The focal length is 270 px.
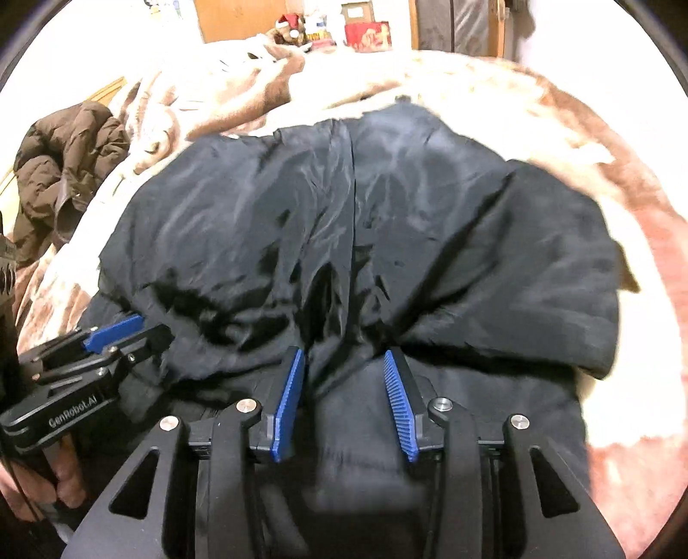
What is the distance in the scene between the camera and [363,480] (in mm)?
104

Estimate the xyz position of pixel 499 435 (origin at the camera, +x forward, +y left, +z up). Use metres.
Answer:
(0.063, -0.049, -0.046)

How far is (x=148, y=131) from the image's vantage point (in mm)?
443

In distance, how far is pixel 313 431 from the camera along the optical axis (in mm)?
123

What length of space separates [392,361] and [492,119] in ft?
1.51

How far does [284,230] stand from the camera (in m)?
0.15

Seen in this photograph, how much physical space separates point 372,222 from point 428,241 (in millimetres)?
32

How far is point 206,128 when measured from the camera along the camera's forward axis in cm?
45.3

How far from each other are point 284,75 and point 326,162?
1.677 ft

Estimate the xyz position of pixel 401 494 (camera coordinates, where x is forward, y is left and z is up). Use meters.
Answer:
(0.096, -0.029, -0.099)

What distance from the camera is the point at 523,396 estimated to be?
11.4cm

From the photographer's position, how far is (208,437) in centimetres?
6.4

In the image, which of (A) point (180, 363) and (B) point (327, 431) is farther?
(A) point (180, 363)

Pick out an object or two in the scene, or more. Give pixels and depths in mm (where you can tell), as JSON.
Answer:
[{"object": "black padded jacket", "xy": [387, 223], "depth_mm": 136}, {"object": "brown puffy coat", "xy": [64, 172]}]

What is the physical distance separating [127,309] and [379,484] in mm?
244

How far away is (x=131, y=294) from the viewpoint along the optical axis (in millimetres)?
172

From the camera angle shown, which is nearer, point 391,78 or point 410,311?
point 410,311

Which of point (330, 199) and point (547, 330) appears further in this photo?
point (330, 199)
